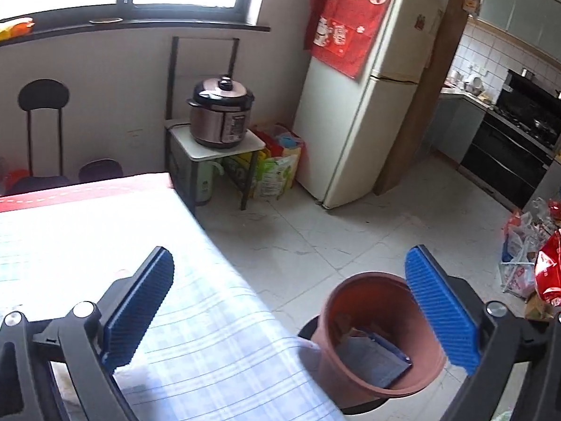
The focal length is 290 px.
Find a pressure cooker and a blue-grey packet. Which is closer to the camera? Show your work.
Pressure cooker: at (220, 112), depth ≈ 114.2 cm
Blue-grey packet: at (373, 357), depth ≈ 45.4 cm
Compare the depths: 45.4 < 114.2
Answer: blue-grey packet
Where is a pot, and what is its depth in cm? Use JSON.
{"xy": [366, 277], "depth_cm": 51.1}
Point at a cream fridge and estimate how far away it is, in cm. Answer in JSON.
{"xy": [366, 122], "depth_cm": 145.4}
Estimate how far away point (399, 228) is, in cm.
180.7
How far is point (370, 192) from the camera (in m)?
2.081
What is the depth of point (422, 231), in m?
1.834
